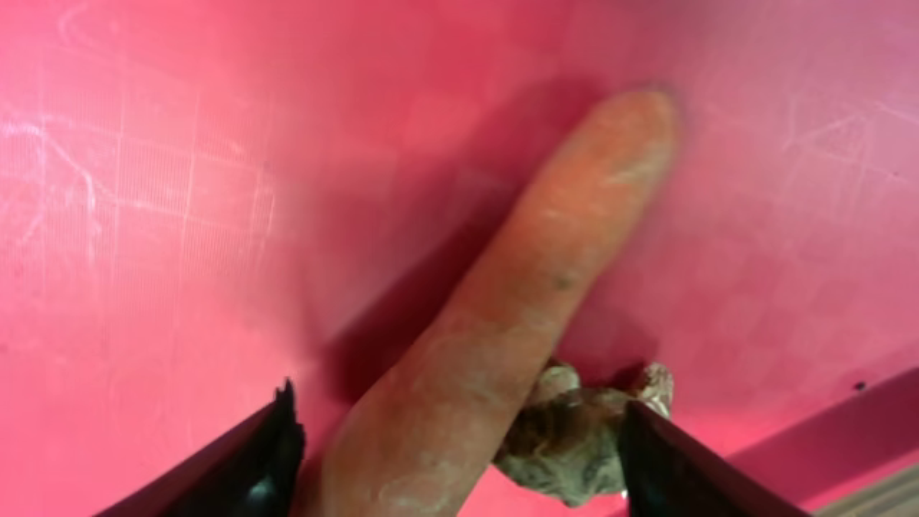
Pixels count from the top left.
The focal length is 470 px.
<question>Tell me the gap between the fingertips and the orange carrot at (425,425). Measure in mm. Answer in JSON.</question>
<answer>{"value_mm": 14}</answer>
